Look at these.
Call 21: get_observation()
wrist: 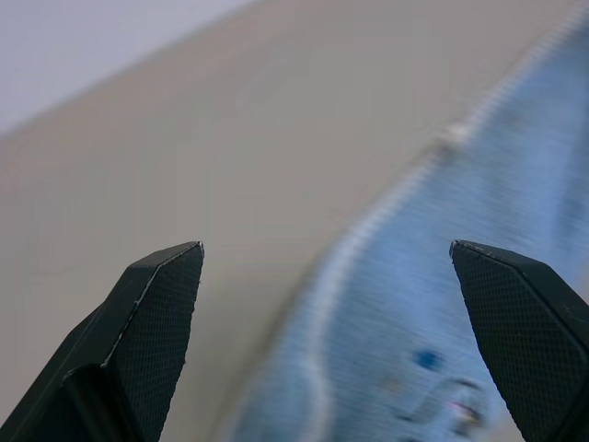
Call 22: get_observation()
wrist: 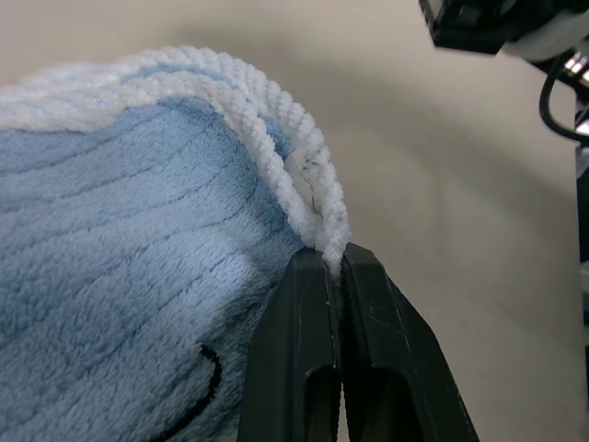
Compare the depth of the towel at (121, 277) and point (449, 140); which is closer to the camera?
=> The towel at (121, 277) is in front.
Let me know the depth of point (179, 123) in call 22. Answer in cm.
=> I'd estimate 11.0cm.
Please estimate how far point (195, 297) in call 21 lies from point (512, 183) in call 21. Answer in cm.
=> 18.6cm or so.
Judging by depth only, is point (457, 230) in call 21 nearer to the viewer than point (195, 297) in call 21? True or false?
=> False.
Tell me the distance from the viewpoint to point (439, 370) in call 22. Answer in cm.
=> It's roughly 6.0cm from the lens.
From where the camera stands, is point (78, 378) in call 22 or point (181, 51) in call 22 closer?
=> Point (78, 378) in call 22 is nearer the lens.
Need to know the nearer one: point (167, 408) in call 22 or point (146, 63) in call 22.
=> Point (167, 408) in call 22, by the look of it.
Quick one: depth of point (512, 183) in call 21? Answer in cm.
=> Looks like 20.1cm.
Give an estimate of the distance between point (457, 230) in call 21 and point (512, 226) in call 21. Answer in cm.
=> It's about 2.7cm.
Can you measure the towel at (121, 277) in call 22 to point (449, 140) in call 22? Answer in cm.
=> My estimate is 23.6cm.
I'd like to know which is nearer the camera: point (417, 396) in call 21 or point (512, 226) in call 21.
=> Pretty sure it's point (417, 396) in call 21.
